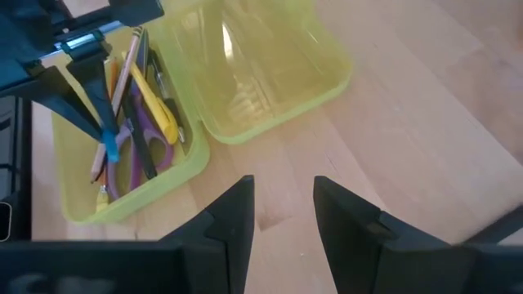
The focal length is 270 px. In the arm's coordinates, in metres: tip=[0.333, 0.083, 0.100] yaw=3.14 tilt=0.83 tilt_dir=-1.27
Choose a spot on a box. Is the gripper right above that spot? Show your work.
Box: pixel (257, 64)
Where the gripper would land: (317, 224)
Offset right in the picture ≈ -0.048 m
Offset up in the picture ≈ 0.165 m
Picture right, in the arm's axes = (cos(yaw), sin(yaw)) = (cos(3.14), sin(3.14)) = (-1.000, 0.002)
Picture up, in the arm's axes = (-sin(yaw), cos(yaw)) = (-0.002, -1.000)
Move = offset right × picture right + offset up × picture up = -0.048 × (-1.000, 0.002) + 0.165 × (-0.002, -1.000) = (0.048, -0.165) m
Target = tip + move = (0.333, 0.083) + (0.048, -0.165) = (0.381, -0.082) m
Length of the move = √(0.048² + (-0.165)²) = 0.172 m
Lined up (within 0.02 m)? 0.172 ≥ 0.02, so no
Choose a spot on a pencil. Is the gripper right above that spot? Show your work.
Pencil: pixel (99, 162)
Where the gripper would land: (317, 224)
Offset right in the picture ≈ -0.206 m
Offset up in the picture ≈ 0.065 m
Picture right, in the arm's axes = (cos(yaw), sin(yaw)) = (cos(3.14), sin(3.14)) = (-1.000, 0.002)
Picture up, in the arm's axes = (-sin(yaw), cos(yaw)) = (-0.002, -1.000)
Move = offset right × picture right + offset up × picture up = -0.206 × (-1.000, 0.002) + 0.065 × (-0.002, -1.000) = (0.206, -0.065) m
Target = tip + move = (0.333, 0.083) + (0.206, -0.065) = (0.539, 0.018) m
Length of the move = √(0.206² + (-0.065)²) = 0.216 m
Lined up (within 0.02 m)? 0.216 ≥ 0.02, so no
